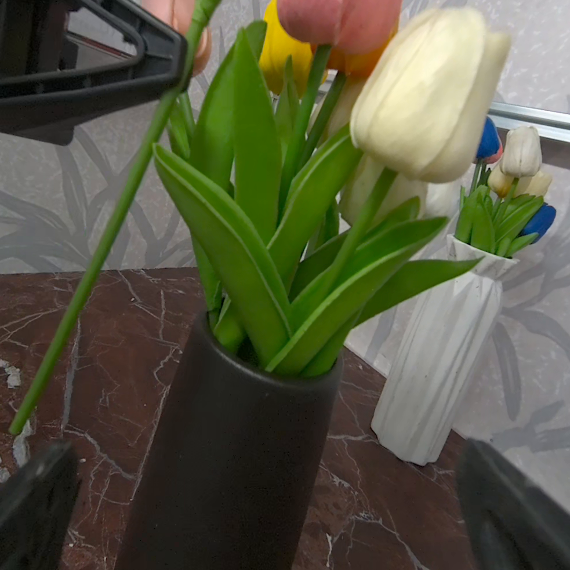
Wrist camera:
**If a gripper meant to grasp the leftmost of the white ribbed vase @ (456, 312) or the black vase @ (239, 438) in the image slipped onto the other one, which did it end up grasping?**
the white ribbed vase

**Compared with the white ribbed vase @ (456, 312), does the tulip @ (417, 119) have more room between it and the photo's top edge?**
no

**Which way does the white ribbed vase @ (456, 312) slide in the picture if it's pulled toward the black vase @ (239, 438), left or right?**
left

**Would the white ribbed vase @ (456, 312) lead if the white ribbed vase @ (456, 312) and the tulip @ (417, 119) got reeled in toward the camera together?**
no

**A robot reported the white ribbed vase @ (456, 312) as the more distant object compared with the tulip @ (417, 119). Was that report accurate?**
yes

**Which side of the photo, top or bottom, should a crop start from so that the tulip @ (417, 119) disappears before the white ribbed vase @ (456, 312)?**
top

